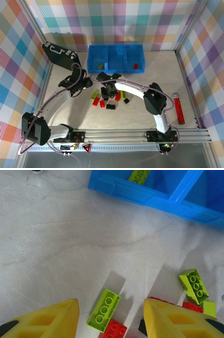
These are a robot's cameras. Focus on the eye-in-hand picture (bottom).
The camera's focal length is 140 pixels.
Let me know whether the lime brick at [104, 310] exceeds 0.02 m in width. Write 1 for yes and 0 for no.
1
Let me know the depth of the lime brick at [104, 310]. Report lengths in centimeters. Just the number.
23
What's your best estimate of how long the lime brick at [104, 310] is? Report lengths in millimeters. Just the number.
63
